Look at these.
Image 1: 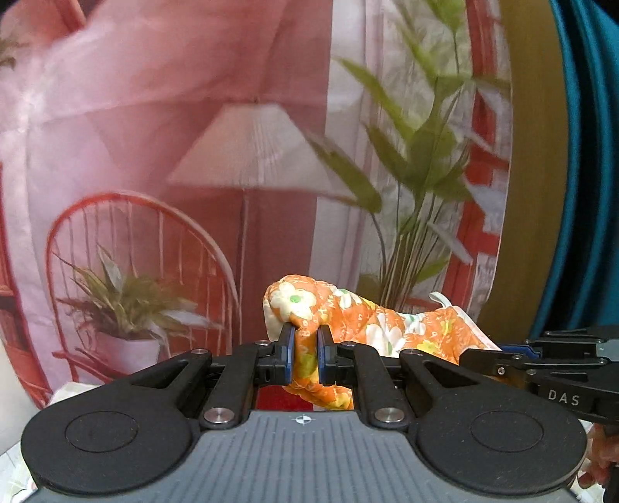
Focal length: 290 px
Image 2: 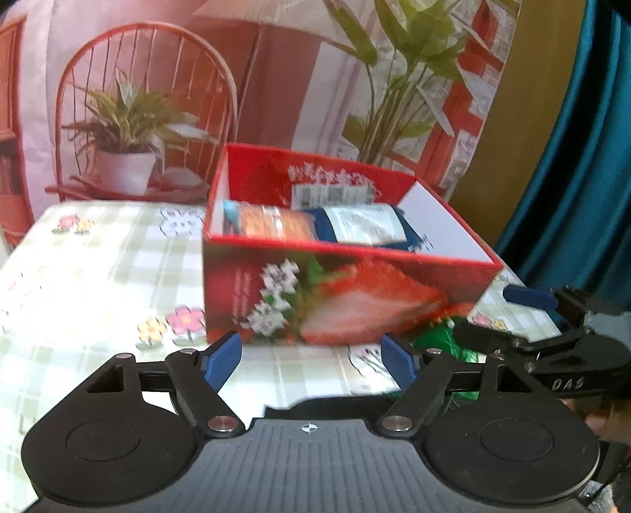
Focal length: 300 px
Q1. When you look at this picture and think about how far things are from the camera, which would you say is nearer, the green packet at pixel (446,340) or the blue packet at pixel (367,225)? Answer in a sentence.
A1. It looks like the green packet is nearer.

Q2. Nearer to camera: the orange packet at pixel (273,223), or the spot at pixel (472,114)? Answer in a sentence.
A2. That would be the orange packet at pixel (273,223).

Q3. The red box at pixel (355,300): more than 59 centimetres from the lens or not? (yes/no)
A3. No

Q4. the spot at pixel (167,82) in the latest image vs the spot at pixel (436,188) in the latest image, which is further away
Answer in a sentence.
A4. The spot at pixel (436,188) in the latest image is the farther one.

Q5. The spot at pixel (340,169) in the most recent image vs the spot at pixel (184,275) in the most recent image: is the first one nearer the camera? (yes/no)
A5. No

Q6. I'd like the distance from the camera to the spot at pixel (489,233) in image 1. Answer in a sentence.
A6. I'd estimate 48.4 centimetres.

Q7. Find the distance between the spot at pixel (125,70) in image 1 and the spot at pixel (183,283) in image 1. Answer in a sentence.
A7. It comes to 36.9 centimetres.

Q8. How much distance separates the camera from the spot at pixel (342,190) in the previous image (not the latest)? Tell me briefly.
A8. 42.8 centimetres from the camera.

